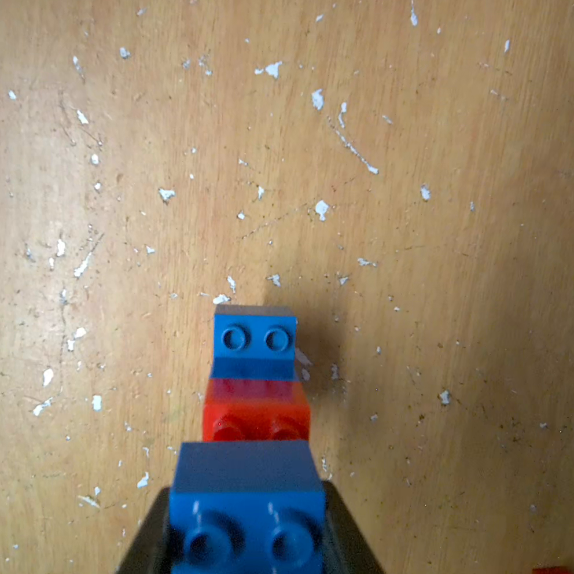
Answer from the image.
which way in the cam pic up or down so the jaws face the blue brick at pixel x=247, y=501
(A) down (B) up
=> B
